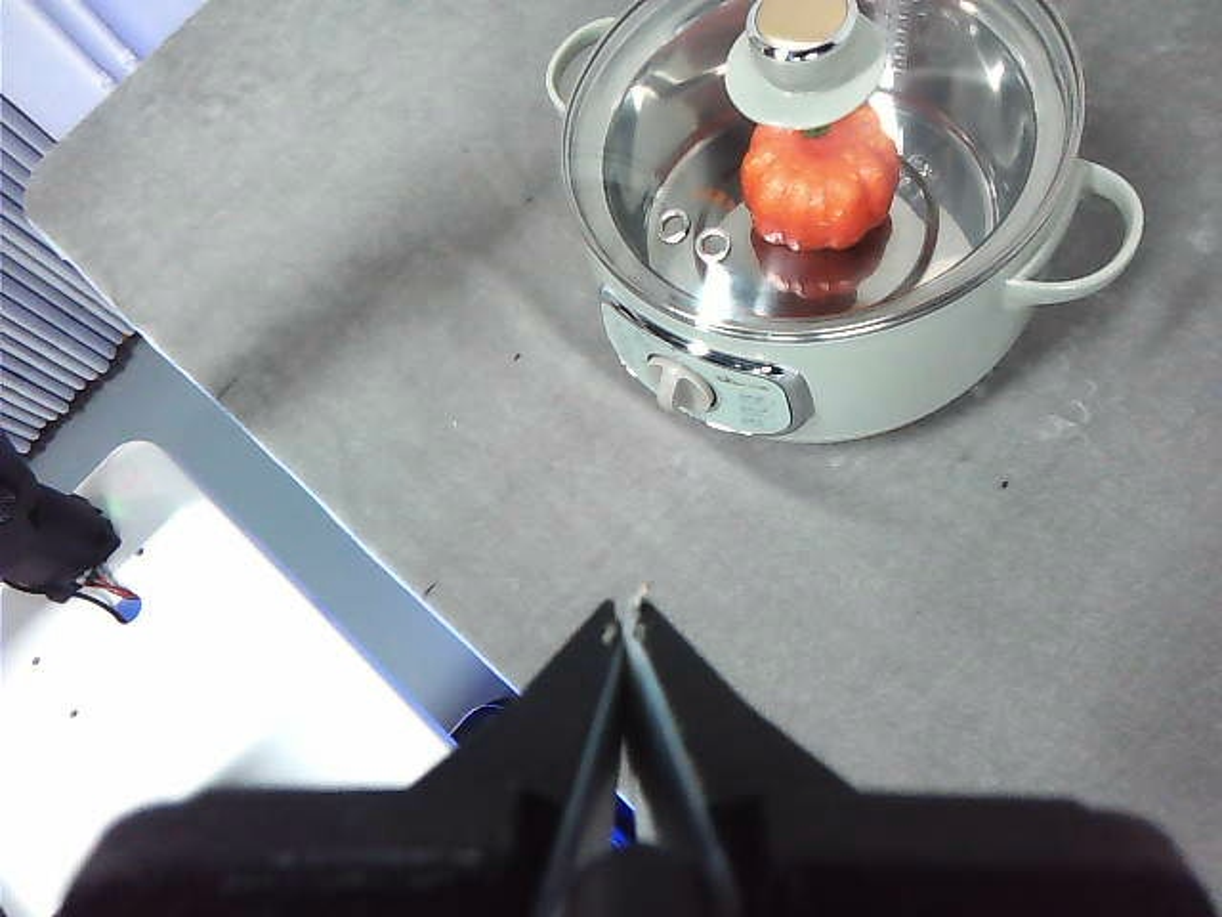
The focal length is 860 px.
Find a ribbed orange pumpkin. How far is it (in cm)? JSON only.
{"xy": [820, 176], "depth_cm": 43.4}
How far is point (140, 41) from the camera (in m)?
1.190
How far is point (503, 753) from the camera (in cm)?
8.5
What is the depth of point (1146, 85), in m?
0.532
